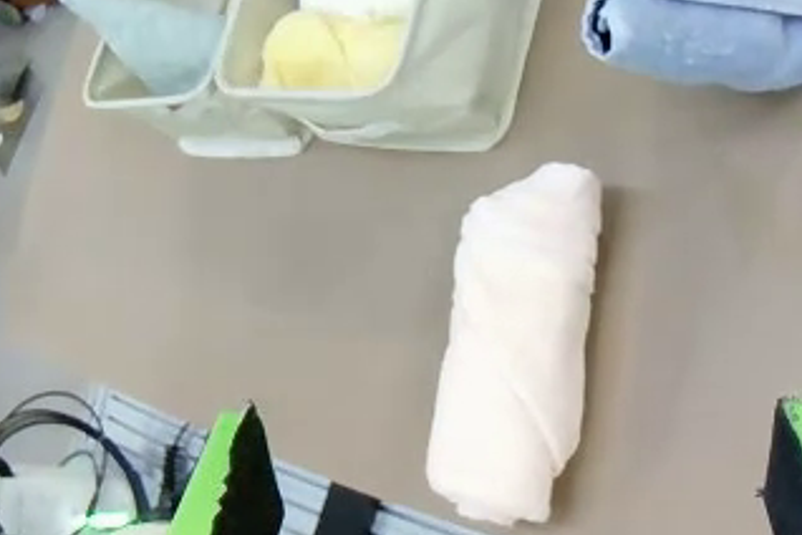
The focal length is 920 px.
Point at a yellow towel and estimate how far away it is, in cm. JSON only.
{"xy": [313, 49], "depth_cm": 74.8}
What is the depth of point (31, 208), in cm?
113.9
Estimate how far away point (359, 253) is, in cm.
76.8
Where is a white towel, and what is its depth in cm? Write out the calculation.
Location: (510, 402)
Edges: (493, 520), (542, 168)
Size in pixels = √((542 - 493)² + (520 - 168)²) = 355 px
Real size ≈ 23.4 cm
Distance = focal length × real size / size in pixels = 920 × 23.4 / 355 = 60.6 cm
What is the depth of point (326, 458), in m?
0.724
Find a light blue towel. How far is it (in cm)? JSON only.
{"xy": [712, 3], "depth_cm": 50.9}
